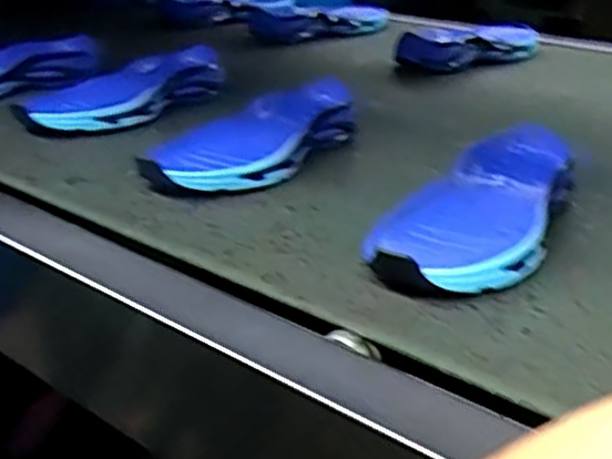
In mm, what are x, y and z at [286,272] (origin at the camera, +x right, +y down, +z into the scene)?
(-11, 25, 466)

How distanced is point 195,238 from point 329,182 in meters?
0.139

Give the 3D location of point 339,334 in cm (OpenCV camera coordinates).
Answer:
(1.7, 5.3, 40.9)

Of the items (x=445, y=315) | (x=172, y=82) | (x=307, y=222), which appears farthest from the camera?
(x=172, y=82)

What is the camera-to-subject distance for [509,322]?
0.414 meters

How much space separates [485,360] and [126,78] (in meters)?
0.461

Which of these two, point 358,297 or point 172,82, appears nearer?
point 358,297

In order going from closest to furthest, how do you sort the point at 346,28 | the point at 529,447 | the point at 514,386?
the point at 529,447
the point at 514,386
the point at 346,28

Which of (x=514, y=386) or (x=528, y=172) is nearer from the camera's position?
(x=514, y=386)

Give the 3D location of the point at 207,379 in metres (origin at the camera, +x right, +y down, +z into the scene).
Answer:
(-0.075, 0.115, 0.621)

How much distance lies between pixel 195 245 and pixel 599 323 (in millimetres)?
239

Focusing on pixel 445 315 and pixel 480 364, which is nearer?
pixel 480 364

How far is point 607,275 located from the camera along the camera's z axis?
467 mm

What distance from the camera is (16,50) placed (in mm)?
772

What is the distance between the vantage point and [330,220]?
0.538 meters

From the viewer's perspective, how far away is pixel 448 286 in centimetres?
42.4

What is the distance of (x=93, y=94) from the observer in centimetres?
70.3

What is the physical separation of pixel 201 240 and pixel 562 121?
1.205 feet

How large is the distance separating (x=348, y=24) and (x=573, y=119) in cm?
48.1

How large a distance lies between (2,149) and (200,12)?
0.513 metres

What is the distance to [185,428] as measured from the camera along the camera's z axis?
641mm

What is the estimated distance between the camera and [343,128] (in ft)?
2.202

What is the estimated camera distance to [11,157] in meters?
0.674
